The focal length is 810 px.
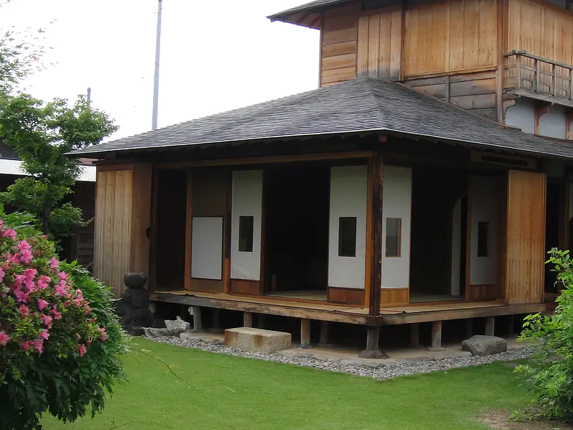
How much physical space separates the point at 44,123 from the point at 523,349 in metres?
12.6

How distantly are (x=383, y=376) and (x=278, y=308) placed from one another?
2.84 m

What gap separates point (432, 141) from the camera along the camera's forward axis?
11127mm

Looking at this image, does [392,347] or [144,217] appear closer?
[392,347]

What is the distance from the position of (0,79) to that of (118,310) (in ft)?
31.0

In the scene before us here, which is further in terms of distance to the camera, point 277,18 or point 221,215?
point 277,18

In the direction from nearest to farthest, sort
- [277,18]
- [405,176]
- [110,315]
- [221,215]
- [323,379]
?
[110,315] < [323,379] < [405,176] < [221,215] < [277,18]

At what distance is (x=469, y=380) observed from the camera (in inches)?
396

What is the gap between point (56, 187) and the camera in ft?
63.6

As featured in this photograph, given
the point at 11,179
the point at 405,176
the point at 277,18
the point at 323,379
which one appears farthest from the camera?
the point at 11,179

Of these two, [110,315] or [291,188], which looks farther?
[291,188]

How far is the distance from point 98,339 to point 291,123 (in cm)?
780

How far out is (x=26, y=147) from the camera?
63.7 ft

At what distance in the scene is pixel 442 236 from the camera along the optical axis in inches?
598

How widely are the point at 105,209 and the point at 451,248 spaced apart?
266 inches

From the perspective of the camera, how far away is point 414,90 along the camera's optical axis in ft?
52.2

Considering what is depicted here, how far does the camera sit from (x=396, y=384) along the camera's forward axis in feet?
31.9

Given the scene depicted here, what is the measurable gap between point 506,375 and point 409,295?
3.33m

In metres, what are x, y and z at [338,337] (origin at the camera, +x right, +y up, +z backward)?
(0.87, -2.02, -13.36)

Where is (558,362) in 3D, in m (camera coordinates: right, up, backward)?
(2.80, -1.52, -8.13)

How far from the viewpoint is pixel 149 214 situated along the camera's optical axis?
15.5 metres

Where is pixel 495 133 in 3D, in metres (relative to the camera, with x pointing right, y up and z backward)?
(3.43, 1.33, -13.04)

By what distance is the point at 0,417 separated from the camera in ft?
15.6
